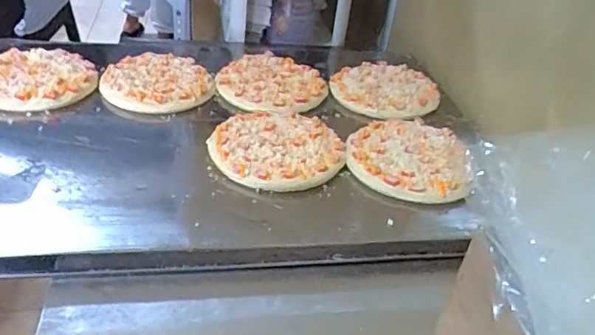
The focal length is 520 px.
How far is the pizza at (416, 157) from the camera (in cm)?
81.1
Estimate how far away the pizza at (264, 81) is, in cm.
96.3
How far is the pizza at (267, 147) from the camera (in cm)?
79.5
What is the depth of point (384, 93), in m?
0.974
